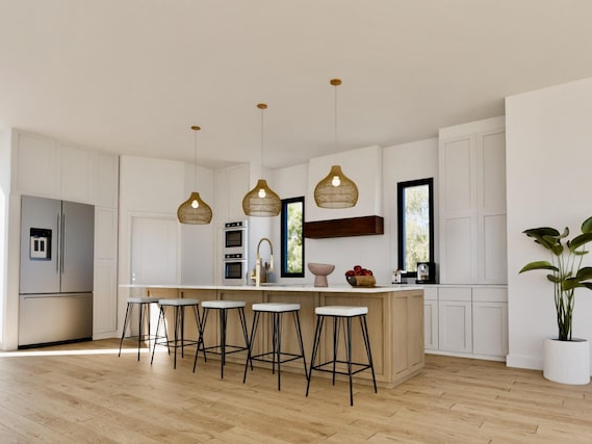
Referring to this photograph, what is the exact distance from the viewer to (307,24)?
3.69 metres

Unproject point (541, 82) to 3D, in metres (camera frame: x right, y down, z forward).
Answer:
(2.54, -1.44, 4.87)

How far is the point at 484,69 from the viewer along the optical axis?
14.9 ft

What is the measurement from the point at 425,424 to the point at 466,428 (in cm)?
26

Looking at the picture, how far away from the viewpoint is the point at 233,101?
5.39m

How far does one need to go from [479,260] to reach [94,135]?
5.51 metres

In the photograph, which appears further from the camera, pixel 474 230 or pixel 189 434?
pixel 474 230

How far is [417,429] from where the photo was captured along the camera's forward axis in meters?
3.04

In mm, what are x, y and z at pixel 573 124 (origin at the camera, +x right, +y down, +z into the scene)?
(2864, -1008, 4856)

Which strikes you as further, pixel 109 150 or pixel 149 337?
pixel 109 150

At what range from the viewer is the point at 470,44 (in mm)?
4036

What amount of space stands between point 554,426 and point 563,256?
2.21m

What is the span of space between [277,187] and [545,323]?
509 centimetres

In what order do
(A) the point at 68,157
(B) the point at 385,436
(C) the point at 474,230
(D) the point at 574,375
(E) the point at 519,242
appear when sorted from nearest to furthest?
(B) the point at 385,436, (D) the point at 574,375, (E) the point at 519,242, (C) the point at 474,230, (A) the point at 68,157

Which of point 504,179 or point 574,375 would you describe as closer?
point 574,375

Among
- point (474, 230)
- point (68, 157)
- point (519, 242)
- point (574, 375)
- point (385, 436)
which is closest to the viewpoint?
point (385, 436)

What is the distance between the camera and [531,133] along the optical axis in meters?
5.10

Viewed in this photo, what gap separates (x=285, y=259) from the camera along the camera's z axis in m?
8.45

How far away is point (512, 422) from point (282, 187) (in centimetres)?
602

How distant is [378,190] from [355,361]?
329 cm

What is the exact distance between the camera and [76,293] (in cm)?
688

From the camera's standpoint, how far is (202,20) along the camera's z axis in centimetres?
363

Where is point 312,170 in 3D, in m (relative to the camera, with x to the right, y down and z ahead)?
(0.28, -0.86, 7.78)
